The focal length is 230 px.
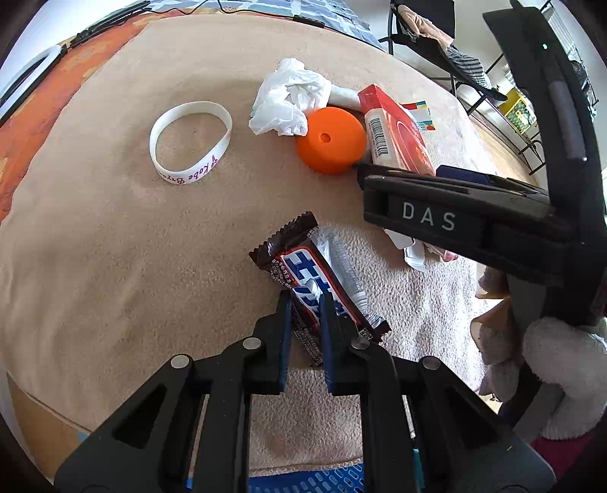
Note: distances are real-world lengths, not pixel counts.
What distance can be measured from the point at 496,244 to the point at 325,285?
0.08 metres

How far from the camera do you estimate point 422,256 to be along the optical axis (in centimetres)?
15.5

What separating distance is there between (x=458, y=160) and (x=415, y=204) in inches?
10.57

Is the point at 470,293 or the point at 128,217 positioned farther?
the point at 470,293

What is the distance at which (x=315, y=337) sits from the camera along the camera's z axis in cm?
10.9

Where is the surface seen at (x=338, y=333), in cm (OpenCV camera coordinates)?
(1.3, 3.6, 8.3)

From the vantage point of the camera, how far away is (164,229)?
0.11 metres

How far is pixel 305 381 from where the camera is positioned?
0.11 meters

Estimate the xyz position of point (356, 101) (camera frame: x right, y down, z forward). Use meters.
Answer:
(0.048, -0.129, 0.187)

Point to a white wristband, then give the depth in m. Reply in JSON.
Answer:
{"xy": [190, 142], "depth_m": 0.134}

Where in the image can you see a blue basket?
[310,481]

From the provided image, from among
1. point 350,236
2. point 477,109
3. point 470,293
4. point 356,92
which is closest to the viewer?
point 350,236

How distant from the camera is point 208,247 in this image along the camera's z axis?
0.379 feet

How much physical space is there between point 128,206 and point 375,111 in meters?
0.18

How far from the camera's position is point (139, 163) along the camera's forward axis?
4.61 inches

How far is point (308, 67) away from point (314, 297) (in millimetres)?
244

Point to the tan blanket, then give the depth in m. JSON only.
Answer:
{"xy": [114, 247], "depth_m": 0.097}

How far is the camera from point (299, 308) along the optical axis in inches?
4.30

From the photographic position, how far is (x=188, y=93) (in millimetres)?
149

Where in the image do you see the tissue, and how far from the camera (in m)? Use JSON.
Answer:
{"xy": [288, 102], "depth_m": 0.129}
